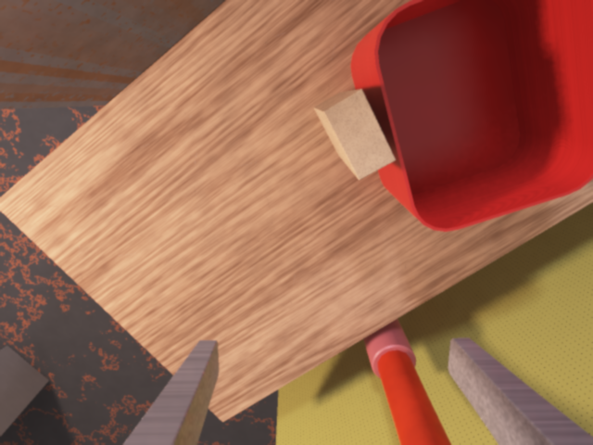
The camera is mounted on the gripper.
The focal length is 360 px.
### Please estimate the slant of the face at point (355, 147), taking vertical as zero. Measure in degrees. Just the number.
90

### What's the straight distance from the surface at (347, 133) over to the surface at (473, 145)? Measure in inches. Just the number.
12

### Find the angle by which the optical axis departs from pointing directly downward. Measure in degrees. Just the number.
19

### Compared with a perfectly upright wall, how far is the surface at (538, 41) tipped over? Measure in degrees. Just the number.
0

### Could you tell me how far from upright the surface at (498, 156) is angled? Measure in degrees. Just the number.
90

